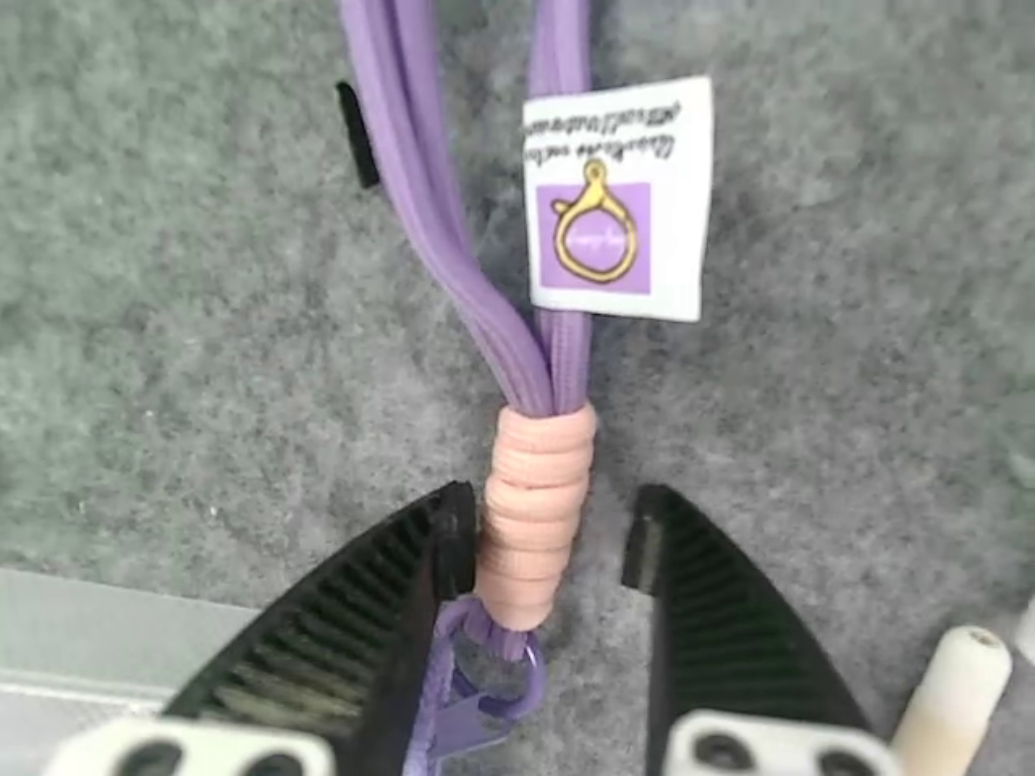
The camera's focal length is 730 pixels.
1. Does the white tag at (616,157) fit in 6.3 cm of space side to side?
Yes.
